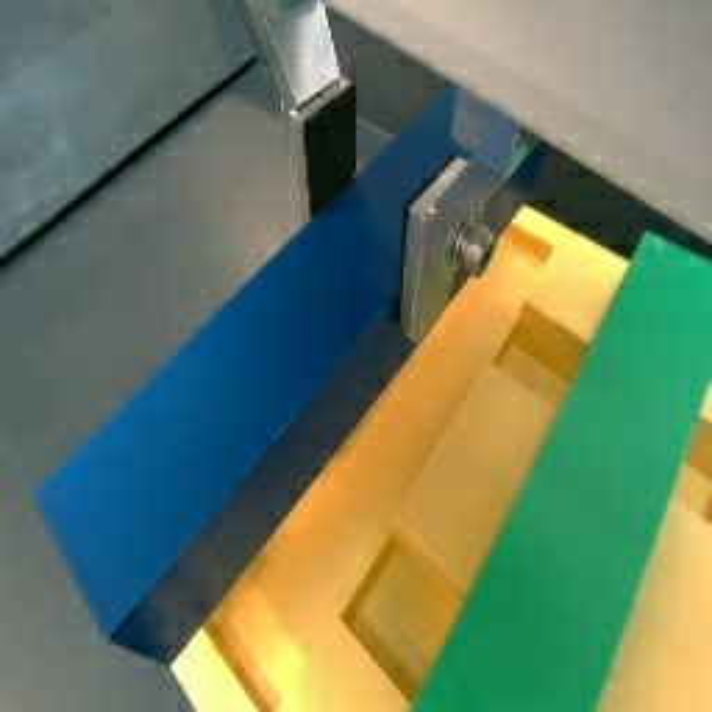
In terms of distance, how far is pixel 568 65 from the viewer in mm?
61

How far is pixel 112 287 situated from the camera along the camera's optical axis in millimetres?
310

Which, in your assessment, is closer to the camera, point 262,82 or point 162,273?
point 162,273

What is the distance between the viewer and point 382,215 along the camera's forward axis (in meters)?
0.152

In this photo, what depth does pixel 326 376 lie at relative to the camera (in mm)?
125

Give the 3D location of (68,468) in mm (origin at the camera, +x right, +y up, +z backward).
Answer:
(-75, -23, -115)

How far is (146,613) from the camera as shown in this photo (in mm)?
105

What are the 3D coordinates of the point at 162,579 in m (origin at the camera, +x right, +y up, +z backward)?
(-0.045, -0.041, -0.104)

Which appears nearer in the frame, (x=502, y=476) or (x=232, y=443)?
(x=232, y=443)

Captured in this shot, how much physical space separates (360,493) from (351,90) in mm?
114

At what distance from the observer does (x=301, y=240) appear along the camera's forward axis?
0.149m

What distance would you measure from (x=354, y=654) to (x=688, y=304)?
15.6 cm

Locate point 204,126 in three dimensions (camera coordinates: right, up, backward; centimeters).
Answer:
(-13.1, 15.7, -39.3)

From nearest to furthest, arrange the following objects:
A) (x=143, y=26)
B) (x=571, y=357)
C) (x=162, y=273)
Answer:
(x=571, y=357) → (x=162, y=273) → (x=143, y=26)

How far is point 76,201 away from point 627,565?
41.0cm

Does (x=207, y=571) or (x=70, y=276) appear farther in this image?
(x=70, y=276)

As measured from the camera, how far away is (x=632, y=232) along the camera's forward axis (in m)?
0.257

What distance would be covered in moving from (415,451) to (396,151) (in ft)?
0.301

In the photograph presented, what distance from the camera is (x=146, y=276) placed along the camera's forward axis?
312mm

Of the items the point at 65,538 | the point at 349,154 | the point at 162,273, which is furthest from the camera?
the point at 162,273

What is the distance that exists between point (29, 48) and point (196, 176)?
14.7 cm

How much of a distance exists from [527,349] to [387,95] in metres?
0.211

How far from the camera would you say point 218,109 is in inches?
15.88
